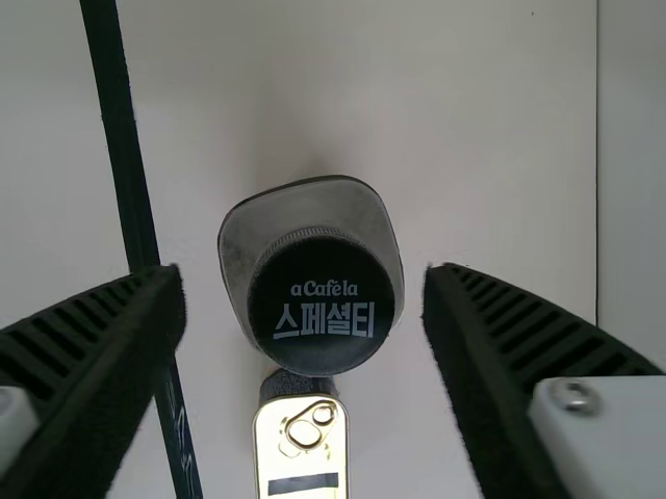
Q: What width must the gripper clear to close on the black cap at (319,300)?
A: 4.0 cm
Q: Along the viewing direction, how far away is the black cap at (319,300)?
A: 10.7 cm
